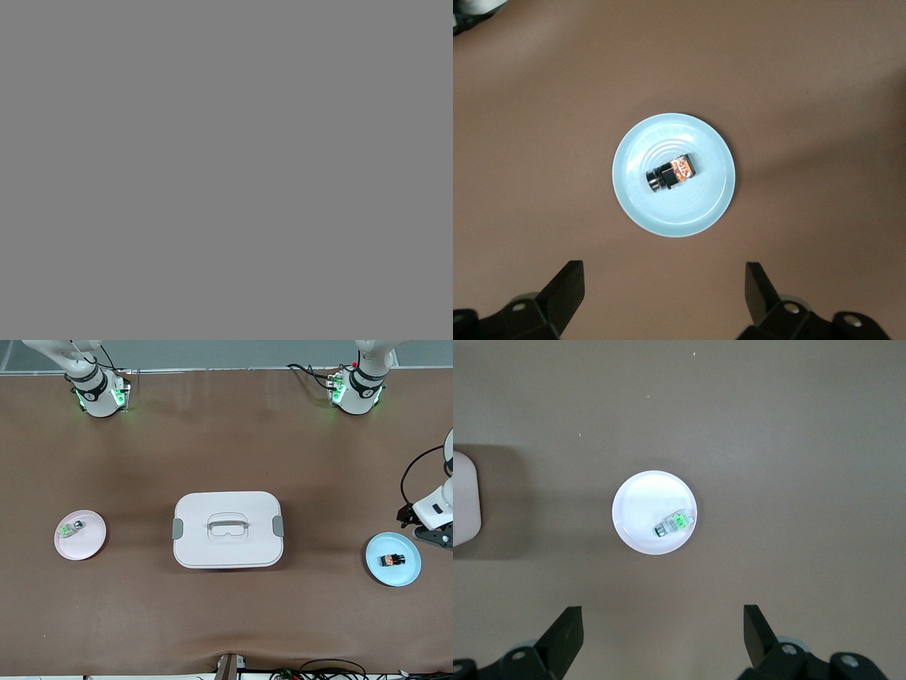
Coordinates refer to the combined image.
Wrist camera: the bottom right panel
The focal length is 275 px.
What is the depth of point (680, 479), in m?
0.589
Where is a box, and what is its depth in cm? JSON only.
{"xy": [463, 496], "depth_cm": 54.3}
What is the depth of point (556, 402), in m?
0.577
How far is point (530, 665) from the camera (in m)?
0.097
